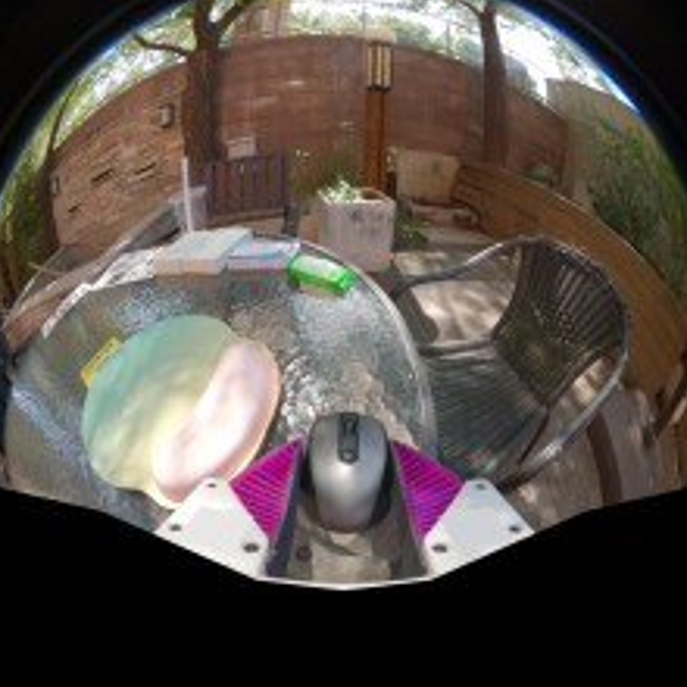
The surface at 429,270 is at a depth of 189.9 cm.
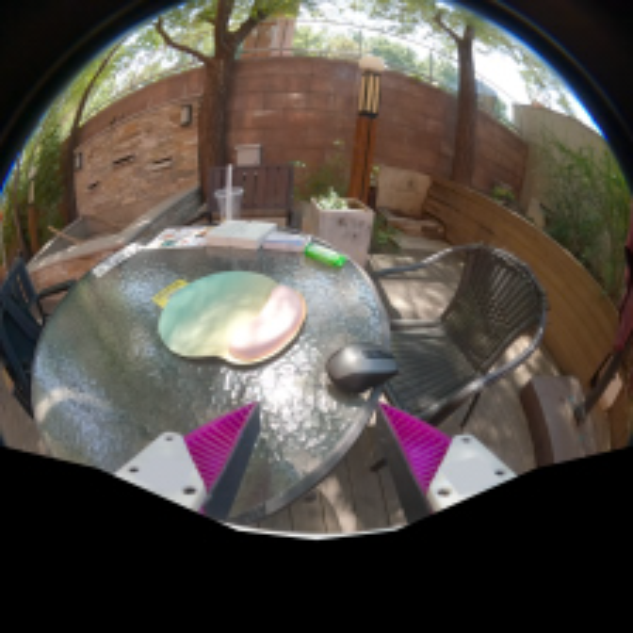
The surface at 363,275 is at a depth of 49.9 cm.
